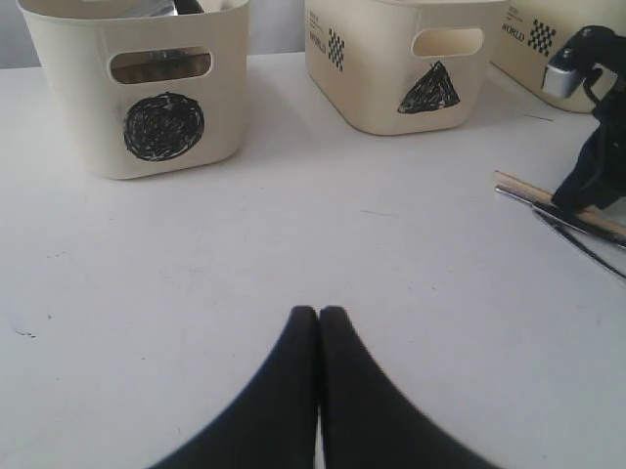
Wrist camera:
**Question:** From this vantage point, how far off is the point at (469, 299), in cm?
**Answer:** 34.1 centimetres

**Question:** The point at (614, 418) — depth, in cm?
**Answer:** 27.2 centimetres

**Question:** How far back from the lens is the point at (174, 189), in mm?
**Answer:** 425 millimetres

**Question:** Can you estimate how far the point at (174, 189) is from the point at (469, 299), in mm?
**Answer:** 260 millimetres

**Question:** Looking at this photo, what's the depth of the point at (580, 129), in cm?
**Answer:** 57.8 centimetres

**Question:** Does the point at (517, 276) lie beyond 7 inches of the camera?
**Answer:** Yes

